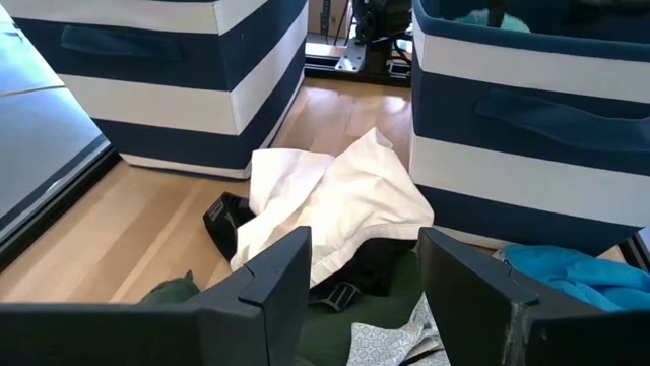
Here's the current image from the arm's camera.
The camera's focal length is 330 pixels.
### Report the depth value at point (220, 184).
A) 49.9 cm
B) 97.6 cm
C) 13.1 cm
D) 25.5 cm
A)

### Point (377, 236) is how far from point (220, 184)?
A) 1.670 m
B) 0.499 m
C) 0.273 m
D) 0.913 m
C)

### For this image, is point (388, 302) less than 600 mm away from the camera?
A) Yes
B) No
A)

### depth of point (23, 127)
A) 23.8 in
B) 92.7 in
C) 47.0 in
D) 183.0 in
B)

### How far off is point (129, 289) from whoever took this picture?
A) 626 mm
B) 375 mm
B)

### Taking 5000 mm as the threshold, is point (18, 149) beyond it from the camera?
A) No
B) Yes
A)

